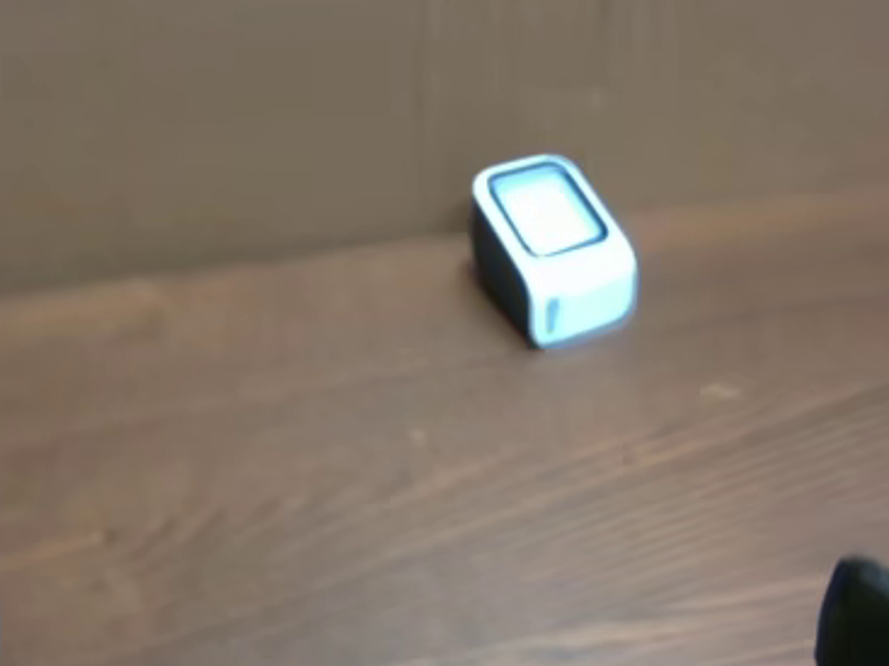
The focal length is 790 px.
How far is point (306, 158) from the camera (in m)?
0.624
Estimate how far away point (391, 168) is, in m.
0.646
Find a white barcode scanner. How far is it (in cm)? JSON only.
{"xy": [548, 243], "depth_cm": 56.0}
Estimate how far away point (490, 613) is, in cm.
41.6
